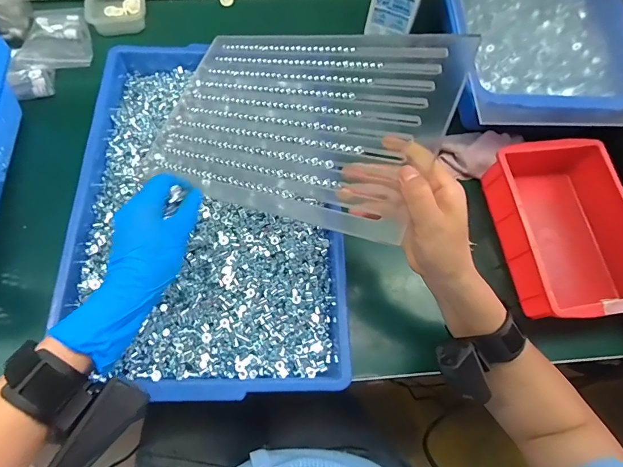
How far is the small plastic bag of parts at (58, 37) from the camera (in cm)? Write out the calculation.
Edge pixels: (14, 54), (93, 54)
Real size ≈ 11.1 cm
Size in the image = 93 - 14 = 79 px
Focal length ≈ 390 px
Depth = focal length × real size / size in the image = 390 × 11.1 / 79 = 54.8 cm
